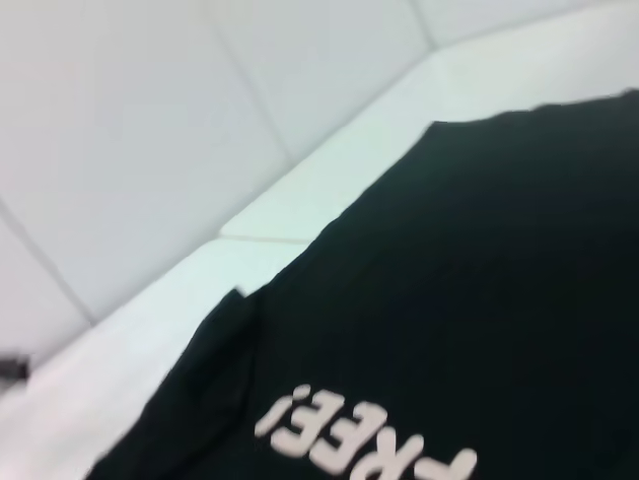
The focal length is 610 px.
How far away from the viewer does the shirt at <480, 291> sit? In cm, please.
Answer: Around 48.1 centimetres
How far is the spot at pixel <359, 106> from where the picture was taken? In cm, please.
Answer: Around 109.1 centimetres
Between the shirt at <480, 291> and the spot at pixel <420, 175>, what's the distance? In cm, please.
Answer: Around 27.9 centimetres
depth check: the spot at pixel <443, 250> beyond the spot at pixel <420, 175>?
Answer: No
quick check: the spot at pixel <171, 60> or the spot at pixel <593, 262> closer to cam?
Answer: The spot at pixel <593, 262>
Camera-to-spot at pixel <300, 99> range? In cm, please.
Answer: Around 101.4 centimetres
